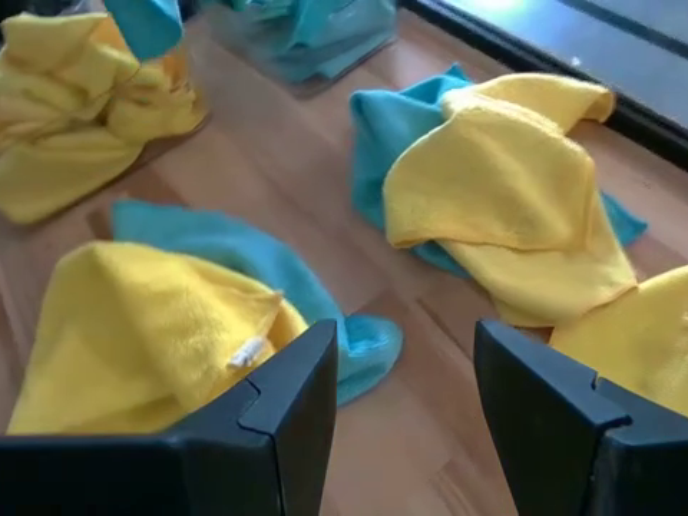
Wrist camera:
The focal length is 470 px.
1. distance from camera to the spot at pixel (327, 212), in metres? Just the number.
0.40
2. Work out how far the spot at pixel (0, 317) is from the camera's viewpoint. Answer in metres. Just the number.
0.40
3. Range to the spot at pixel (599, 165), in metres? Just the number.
0.37
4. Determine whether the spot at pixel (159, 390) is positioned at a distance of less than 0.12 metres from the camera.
No
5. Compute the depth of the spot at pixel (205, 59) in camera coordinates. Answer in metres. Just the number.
0.55
